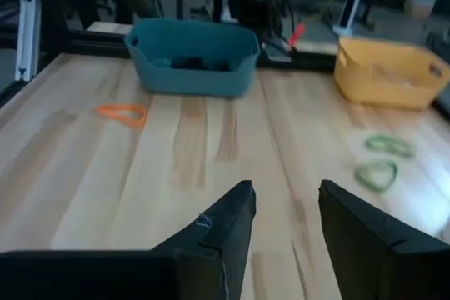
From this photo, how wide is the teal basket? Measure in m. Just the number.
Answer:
0.189
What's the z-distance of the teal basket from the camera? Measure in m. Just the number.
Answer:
0.524
